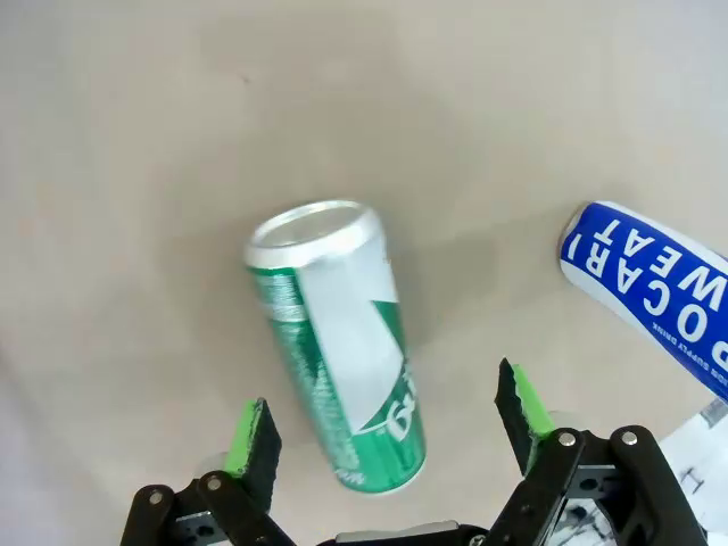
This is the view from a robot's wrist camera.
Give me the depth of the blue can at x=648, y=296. approx. 14.3 cm
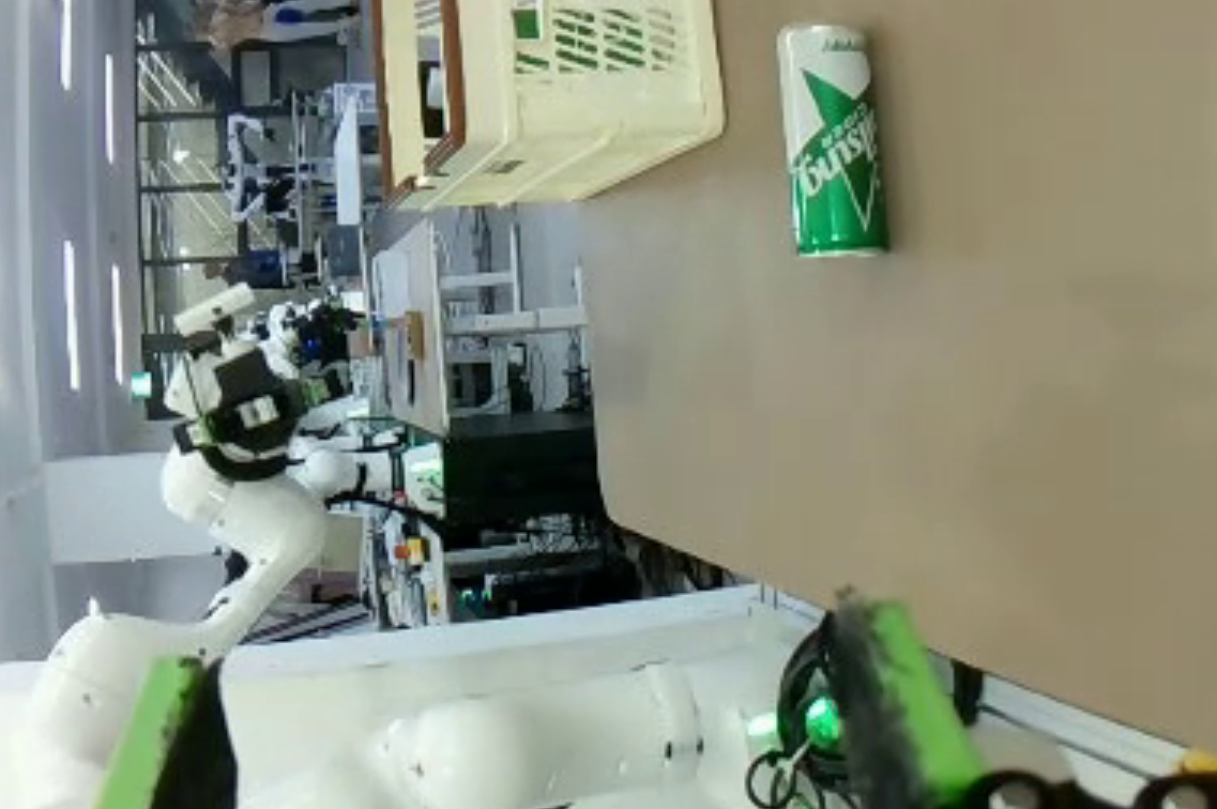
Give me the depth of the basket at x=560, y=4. approx. 79.9 cm
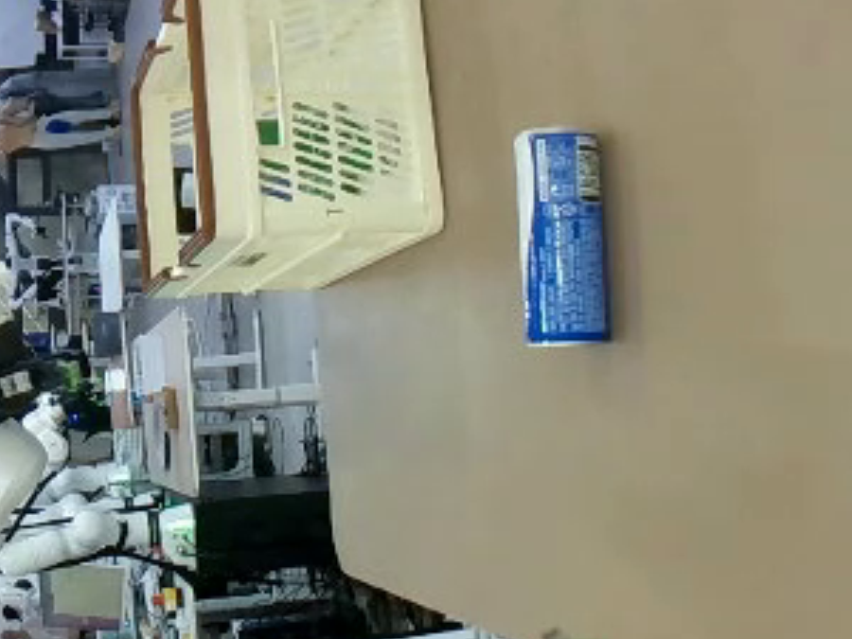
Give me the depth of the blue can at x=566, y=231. approx. 59.4 cm
